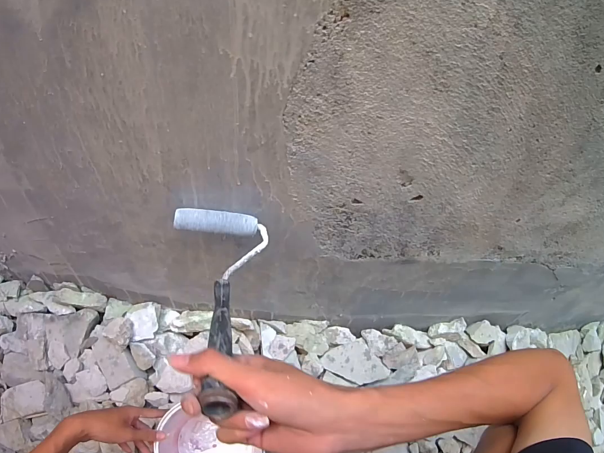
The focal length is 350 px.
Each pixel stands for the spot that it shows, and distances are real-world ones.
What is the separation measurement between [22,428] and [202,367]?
658 mm

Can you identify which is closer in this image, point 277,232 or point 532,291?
point 277,232

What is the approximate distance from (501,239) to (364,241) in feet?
0.833

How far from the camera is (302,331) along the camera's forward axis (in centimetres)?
72.0

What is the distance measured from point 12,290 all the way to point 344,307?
0.815 m

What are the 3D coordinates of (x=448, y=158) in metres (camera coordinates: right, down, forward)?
(0.191, -0.086, 0.413)

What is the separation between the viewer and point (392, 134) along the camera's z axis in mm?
390

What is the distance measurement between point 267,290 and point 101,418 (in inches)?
15.68

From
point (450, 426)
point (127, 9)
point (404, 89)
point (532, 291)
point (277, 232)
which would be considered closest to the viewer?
point (450, 426)

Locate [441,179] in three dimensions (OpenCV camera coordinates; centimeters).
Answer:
(19.1, -6.4, 44.0)

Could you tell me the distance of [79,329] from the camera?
0.628m

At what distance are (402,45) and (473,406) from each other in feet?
1.084

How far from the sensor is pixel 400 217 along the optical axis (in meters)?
0.499

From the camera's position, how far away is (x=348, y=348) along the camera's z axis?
0.704 meters

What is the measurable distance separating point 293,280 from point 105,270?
1.269 feet

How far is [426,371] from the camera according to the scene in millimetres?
706

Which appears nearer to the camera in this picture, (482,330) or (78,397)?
(78,397)

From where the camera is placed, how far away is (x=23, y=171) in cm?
40.7

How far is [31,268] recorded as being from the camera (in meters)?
0.628

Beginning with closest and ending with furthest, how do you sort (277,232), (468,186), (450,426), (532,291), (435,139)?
(450,426) → (435,139) → (468,186) → (277,232) → (532,291)

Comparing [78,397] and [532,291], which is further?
[532,291]

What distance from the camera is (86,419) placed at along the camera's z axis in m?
0.334

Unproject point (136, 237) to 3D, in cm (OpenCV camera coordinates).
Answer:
(-27.9, 1.8, 54.1)
